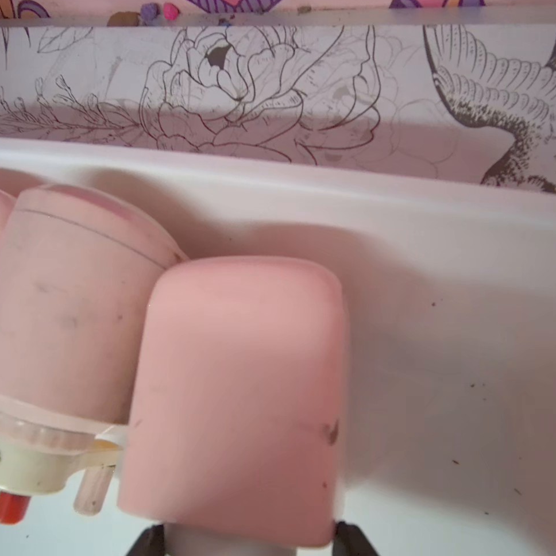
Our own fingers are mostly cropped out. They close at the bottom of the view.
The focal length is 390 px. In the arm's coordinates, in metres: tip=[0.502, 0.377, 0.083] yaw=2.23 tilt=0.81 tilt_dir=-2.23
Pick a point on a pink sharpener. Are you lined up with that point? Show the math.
Pink sharpener: pixel (232, 385)
Spot straight below the gripper: (252, 551)
Gap right in the image ≈ 0.001 m
Gap up in the image ≈ 0.034 m
Image right, in the arm's axes = (cos(yaw), sin(yaw)) = (cos(2.23), sin(2.23)) = (-0.612, 0.790)
Image up, in the arm's axes = (-sin(yaw), cos(yaw)) = (-0.790, -0.612)
Move = gap right · image right + gap up · image up = 0.001 · (-0.612, 0.790) + 0.034 · (-0.790, -0.612) = (-0.027, -0.020) m
Target = tip + move = (0.502, 0.377) + (-0.027, -0.020) = (0.475, 0.357) m
Distance to move = √((-0.027)² + (-0.020)²) = 0.034 m
Lined up (within 0.02 m)? 0.034 ≥ 0.02, so no
